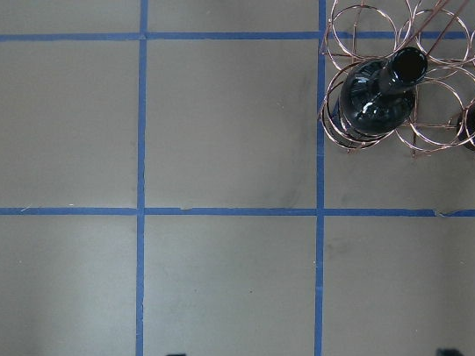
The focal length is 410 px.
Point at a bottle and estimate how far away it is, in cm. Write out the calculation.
Pixel: (377, 96)
Opposite edges: (345, 78), (414, 104)
Size in pixels = √((414 - 345)² + (104 - 78)²) = 74 px
Real size ≈ 6.9 cm
Distance from the camera = focal length × real size / size in pixels = 410 × 6.9 / 74 = 38.2 cm
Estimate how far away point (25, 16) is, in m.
0.552
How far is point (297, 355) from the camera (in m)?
0.552
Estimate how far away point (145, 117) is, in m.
0.551
